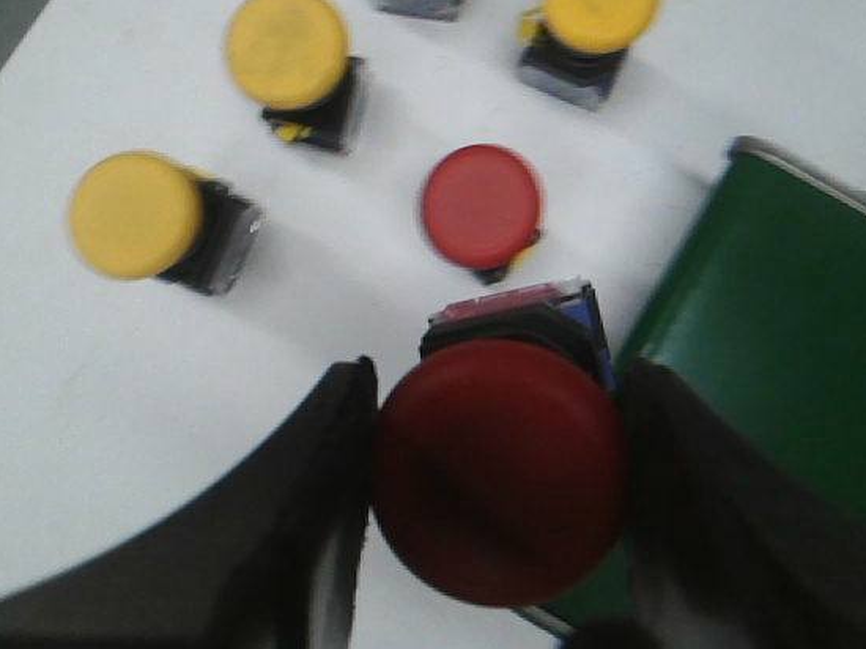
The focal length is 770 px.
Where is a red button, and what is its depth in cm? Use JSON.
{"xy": [482, 202], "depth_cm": 23.5}
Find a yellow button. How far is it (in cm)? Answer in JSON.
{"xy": [285, 44], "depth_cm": 23.8}
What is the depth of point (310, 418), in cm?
10.3
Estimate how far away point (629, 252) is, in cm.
31.1
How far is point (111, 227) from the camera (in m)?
0.231
